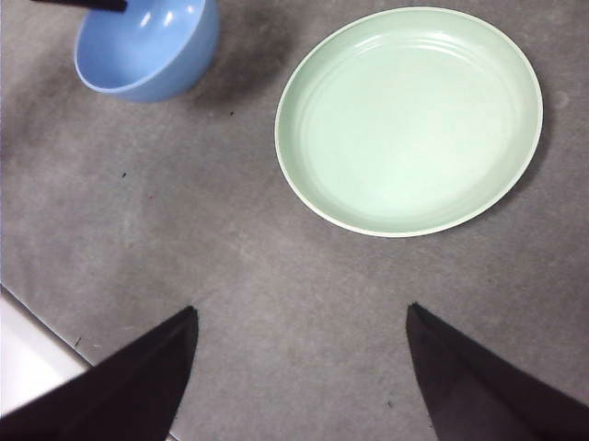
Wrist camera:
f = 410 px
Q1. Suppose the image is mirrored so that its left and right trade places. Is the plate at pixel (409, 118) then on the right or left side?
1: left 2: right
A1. 1

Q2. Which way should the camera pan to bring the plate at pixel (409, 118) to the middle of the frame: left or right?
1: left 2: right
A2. 2

